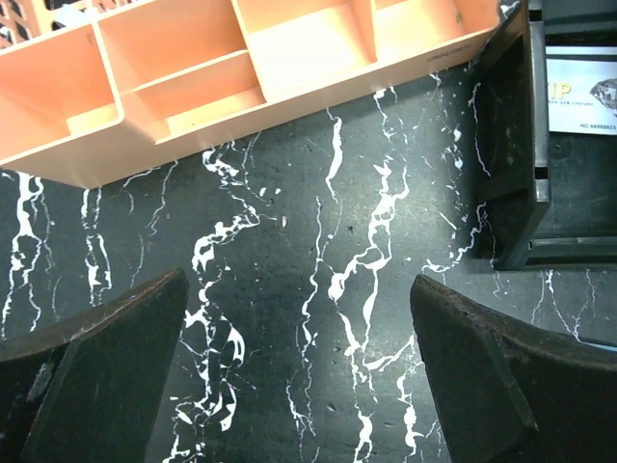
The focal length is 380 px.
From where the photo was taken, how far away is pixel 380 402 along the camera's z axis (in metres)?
0.280

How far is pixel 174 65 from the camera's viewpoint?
0.888 feet

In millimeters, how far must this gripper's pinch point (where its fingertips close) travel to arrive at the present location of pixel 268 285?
143

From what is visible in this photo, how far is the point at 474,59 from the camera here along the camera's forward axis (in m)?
0.286

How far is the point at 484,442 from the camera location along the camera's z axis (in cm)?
8.9

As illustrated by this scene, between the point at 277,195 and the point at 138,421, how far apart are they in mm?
205

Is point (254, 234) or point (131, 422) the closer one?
point (131, 422)

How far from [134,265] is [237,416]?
0.141 metres

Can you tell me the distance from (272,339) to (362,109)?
0.620ft

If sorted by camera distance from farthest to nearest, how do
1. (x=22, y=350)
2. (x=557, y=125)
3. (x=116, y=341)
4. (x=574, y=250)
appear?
(x=557, y=125), (x=574, y=250), (x=116, y=341), (x=22, y=350)

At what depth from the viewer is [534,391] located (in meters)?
0.070

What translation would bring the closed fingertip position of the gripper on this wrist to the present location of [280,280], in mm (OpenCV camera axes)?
(-15, 16, 140)

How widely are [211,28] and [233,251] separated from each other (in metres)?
0.155

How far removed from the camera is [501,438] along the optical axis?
81mm

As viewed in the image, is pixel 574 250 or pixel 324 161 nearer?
pixel 574 250

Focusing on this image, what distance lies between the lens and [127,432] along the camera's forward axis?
101 mm

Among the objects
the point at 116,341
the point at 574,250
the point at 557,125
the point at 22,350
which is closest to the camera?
the point at 22,350

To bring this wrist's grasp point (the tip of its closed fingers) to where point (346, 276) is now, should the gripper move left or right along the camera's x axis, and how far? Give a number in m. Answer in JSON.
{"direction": "right", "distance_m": 0.036}

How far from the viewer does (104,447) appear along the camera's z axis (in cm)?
9.0

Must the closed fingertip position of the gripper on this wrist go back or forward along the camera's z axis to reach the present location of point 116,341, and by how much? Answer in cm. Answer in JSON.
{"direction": "back", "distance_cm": 5.5}

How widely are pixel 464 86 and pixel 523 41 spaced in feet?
0.232

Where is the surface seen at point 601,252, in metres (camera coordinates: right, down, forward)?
(0.191, 0.011, 0.237)

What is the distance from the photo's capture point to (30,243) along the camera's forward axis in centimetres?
30.3

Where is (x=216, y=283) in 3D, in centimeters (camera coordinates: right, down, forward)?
(-6.6, 3.8, 29.2)

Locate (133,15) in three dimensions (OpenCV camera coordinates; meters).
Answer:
(-0.097, -0.126, 0.216)

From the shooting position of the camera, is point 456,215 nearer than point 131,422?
No

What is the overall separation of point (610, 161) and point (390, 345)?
0.211 metres
